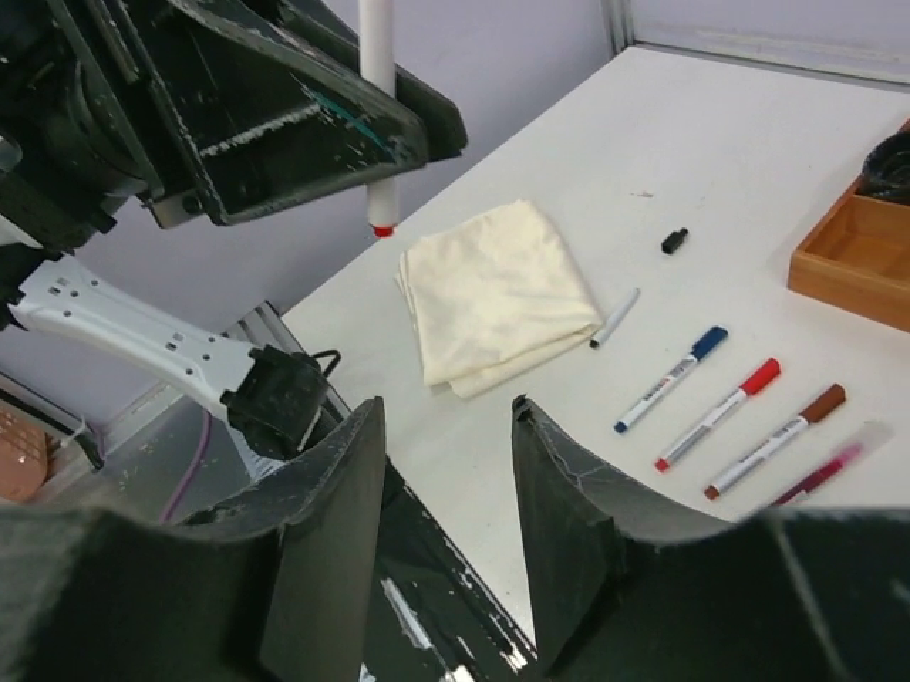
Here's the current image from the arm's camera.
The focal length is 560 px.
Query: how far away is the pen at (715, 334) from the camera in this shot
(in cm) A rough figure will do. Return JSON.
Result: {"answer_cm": 51}
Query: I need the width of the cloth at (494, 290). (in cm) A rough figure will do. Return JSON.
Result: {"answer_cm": 19}
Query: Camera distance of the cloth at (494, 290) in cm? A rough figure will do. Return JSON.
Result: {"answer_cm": 64}
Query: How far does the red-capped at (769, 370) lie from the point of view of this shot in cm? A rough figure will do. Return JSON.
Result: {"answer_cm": 47}
